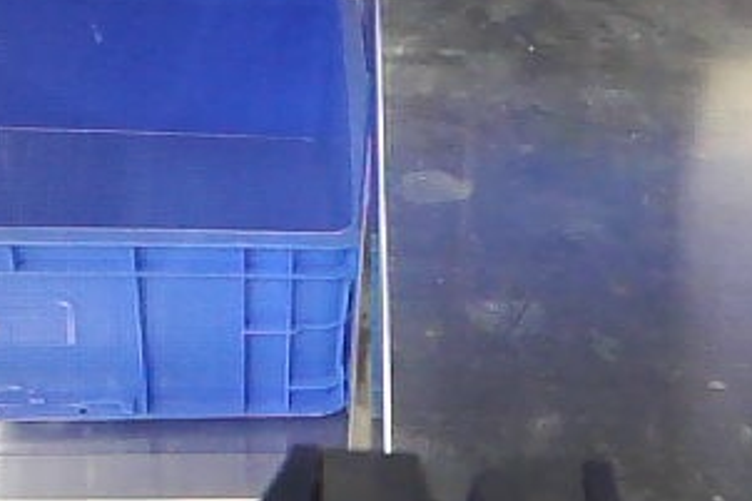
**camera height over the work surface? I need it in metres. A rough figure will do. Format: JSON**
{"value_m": 0.26}

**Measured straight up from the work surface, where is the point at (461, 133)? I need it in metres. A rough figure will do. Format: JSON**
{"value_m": 0.00}

